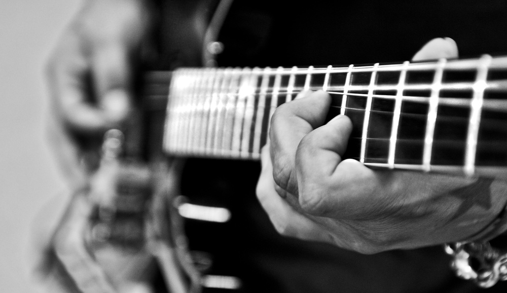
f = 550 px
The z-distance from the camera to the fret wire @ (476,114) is 8 in.
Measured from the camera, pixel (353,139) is 9 in away.
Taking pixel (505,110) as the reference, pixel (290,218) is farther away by 3 in.
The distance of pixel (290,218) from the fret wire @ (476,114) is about 4 in.
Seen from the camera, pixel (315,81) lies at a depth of 11 in.
